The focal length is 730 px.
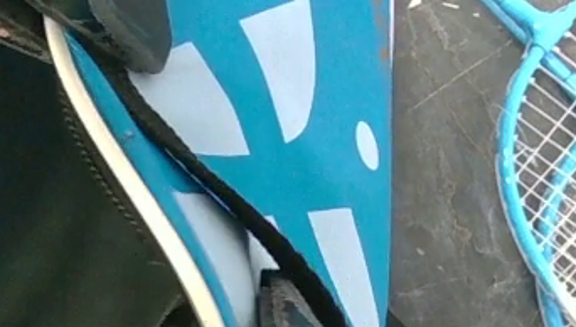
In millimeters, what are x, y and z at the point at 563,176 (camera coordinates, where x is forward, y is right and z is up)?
(350, 129, -6)

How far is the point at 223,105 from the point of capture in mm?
157

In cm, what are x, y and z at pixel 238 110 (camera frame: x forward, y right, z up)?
(16.1, -1.1, 1.1)

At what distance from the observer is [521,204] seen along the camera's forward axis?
0.328 meters

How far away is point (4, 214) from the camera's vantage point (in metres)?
0.295

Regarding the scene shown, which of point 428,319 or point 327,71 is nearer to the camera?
point 327,71

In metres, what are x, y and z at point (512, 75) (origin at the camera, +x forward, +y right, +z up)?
(0.362, 0.109, 0.042)

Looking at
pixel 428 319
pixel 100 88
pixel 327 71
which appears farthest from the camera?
pixel 428 319

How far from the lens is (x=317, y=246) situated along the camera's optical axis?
176mm

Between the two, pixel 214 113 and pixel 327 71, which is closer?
pixel 214 113

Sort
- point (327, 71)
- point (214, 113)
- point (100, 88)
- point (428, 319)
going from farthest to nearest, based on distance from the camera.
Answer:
point (428, 319), point (327, 71), point (214, 113), point (100, 88)

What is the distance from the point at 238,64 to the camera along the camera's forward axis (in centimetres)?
16.5

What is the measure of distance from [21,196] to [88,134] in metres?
0.201

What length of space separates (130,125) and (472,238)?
260 millimetres

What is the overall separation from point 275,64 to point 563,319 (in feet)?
0.755

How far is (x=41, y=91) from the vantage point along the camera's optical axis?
0.989ft

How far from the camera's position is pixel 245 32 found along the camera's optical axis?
0.171 meters

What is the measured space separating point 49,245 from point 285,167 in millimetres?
161

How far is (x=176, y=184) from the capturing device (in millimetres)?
119

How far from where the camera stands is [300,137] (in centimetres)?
18.1

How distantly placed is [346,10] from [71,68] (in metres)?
0.125

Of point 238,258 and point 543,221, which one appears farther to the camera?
point 543,221

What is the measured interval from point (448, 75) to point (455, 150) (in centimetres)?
3.7
